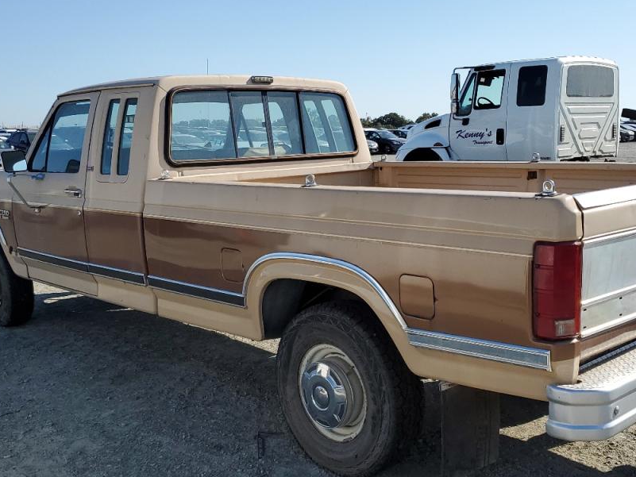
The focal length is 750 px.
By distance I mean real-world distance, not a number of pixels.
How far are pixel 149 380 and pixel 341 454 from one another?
2083 millimetres

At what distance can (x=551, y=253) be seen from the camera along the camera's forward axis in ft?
9.35

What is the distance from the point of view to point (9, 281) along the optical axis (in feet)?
22.0

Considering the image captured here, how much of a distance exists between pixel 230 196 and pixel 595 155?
38.0ft

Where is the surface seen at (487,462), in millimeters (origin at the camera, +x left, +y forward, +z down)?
(-853, 3744, 1129)

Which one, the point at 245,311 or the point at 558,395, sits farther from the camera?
the point at 245,311

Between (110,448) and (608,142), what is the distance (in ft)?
40.5

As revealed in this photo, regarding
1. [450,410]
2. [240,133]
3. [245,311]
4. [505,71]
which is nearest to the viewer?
[450,410]

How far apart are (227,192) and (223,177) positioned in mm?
819

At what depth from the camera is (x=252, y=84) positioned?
5.44 meters

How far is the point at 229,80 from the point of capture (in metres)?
5.34

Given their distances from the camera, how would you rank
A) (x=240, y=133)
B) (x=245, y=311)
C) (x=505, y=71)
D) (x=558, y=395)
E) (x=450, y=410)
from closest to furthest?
1. (x=558, y=395)
2. (x=450, y=410)
3. (x=245, y=311)
4. (x=240, y=133)
5. (x=505, y=71)

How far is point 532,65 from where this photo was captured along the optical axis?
13.2 meters

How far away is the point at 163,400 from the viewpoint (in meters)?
5.04

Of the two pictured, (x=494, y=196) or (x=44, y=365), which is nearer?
(x=494, y=196)

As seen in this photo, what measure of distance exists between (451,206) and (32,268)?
4289mm

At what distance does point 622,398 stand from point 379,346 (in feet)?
3.68

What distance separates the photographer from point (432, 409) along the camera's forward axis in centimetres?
479

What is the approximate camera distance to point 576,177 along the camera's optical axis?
4.89 metres

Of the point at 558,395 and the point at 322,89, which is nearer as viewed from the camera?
the point at 558,395

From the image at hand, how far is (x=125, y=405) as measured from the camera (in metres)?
4.97

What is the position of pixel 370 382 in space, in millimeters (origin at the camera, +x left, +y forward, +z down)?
(-253, 3602, 693)

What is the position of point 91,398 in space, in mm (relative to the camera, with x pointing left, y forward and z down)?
(1545, 5094, 1095)
